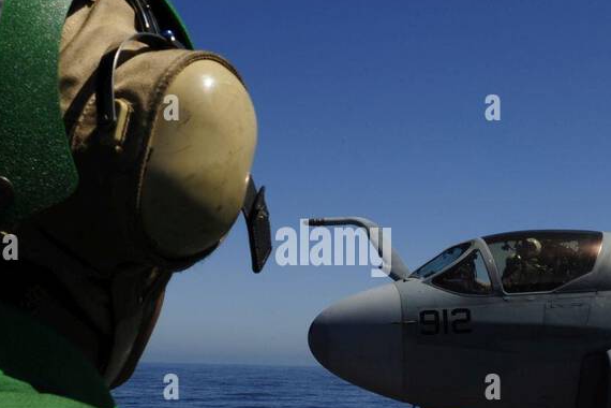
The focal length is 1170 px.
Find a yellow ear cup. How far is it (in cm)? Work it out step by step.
Position in the image: (197, 160)
Endpoints: (178, 259), (217, 60)
Span in pixels = √((217 − 178)² + (259 − 60)²) = 203 px
Physical span ≈ 11.1 cm
Distance from the camera = focal length × physical span ÷ span in pixels = 1170 × 11.1 ÷ 203 = 64.0 cm
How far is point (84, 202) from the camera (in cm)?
64.4
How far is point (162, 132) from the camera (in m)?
0.636
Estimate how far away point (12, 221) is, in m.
0.625
